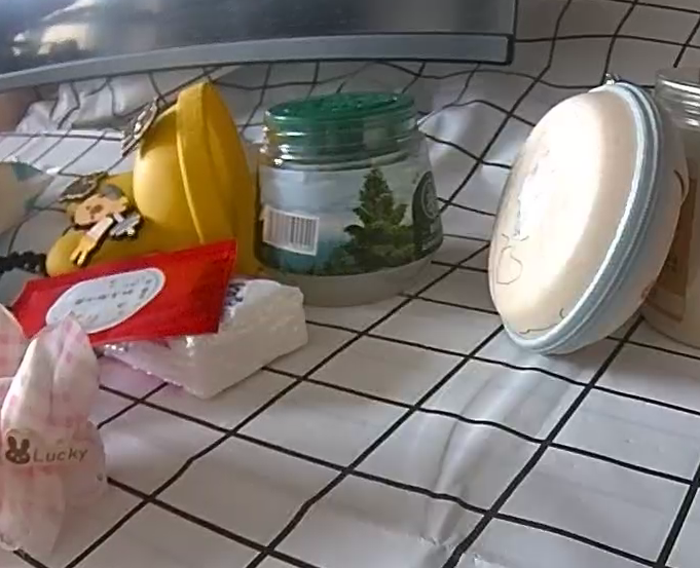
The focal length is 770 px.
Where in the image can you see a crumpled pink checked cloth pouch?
(3, 444)

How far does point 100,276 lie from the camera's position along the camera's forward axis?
0.29 meters

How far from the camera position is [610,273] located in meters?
0.22

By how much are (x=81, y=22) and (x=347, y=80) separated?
0.24 metres

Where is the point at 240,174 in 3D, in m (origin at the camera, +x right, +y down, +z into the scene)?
(-0.048, -0.048, 0.325)

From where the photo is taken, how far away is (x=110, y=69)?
1.930ft

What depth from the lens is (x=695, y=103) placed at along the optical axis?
24.4 centimetres

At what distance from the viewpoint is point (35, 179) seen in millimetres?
404

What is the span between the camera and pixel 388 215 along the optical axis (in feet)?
1.02

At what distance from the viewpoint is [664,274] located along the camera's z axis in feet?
0.89

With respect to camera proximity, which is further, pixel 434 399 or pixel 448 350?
pixel 448 350

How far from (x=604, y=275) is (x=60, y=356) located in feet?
0.53

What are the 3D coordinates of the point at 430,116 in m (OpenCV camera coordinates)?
(0.048, -0.109, 0.490)

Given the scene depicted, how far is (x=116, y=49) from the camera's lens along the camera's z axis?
580 millimetres

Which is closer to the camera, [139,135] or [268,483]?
[268,483]

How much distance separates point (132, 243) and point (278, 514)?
16.3 centimetres

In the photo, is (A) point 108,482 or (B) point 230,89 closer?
(A) point 108,482

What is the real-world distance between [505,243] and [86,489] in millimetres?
167
